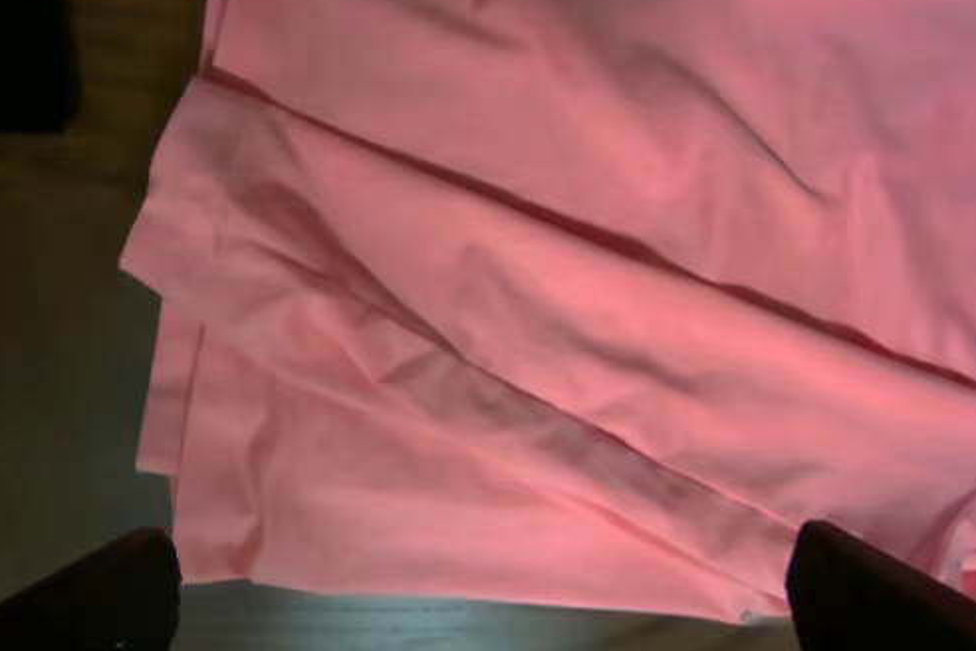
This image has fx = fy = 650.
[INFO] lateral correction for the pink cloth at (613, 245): right
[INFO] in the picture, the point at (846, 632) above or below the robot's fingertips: below
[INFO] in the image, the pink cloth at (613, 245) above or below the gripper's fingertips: above
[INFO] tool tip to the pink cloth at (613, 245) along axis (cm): 15.7
